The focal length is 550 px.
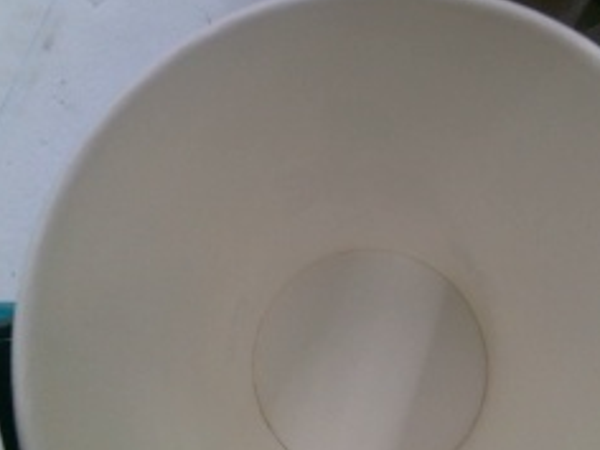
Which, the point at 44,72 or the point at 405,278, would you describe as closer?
the point at 405,278

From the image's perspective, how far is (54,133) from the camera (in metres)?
0.158

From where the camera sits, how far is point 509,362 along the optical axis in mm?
96

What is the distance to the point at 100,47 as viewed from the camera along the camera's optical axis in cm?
16.6

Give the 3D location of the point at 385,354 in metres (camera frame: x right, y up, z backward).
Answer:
(0.020, -0.030, -0.128)

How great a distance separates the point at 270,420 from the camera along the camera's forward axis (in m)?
0.125

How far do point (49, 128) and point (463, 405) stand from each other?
0.132 meters

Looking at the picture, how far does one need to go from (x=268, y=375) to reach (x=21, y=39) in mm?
125

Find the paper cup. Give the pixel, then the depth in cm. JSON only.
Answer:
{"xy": [382, 313], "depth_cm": 13.1}

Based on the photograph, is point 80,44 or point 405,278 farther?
point 80,44

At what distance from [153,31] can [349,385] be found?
0.115 metres

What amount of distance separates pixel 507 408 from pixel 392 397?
0.035 metres

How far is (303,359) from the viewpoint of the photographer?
0.425 ft

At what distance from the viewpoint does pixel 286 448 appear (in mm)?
121

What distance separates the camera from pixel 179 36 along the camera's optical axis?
16.4 centimetres

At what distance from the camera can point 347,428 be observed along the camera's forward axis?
0.404ft

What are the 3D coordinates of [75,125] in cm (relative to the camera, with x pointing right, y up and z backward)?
(-6.3, 2.8, -15.8)
